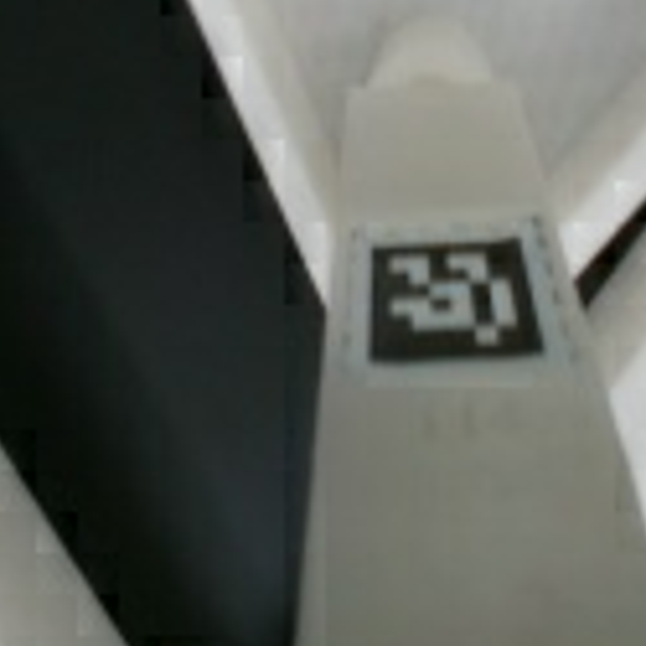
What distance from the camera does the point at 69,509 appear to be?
8.59 inches

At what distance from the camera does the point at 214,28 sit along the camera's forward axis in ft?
0.545

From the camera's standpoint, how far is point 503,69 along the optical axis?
17.9 cm

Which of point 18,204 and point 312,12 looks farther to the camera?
point 18,204

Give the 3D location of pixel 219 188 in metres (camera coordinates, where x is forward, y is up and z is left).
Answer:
(0.197, 0.018, 0.024)

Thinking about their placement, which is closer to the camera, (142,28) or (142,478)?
(142,28)

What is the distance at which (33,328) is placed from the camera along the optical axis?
210 millimetres

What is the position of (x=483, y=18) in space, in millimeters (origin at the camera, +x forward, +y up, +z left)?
(178, 38, -35)

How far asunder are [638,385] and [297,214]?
73 millimetres

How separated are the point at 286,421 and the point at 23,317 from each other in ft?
0.215

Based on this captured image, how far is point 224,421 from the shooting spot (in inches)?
8.19

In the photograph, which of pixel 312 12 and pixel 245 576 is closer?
pixel 312 12

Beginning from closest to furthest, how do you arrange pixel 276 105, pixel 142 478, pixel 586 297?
1. pixel 276 105
2. pixel 586 297
3. pixel 142 478

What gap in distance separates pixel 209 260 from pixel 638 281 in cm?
10.0

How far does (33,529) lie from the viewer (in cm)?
21.6

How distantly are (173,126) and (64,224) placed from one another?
0.030 metres

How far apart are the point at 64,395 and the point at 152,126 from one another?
0.046 metres

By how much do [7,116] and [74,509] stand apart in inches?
2.27

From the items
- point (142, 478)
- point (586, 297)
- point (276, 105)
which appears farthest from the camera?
point (142, 478)

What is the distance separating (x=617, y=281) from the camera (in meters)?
0.182

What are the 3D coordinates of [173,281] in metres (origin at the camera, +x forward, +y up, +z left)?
(0.203, 0.006, 0.036)

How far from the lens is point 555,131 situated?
0.590 feet

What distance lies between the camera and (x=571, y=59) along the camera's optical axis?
17.7 cm
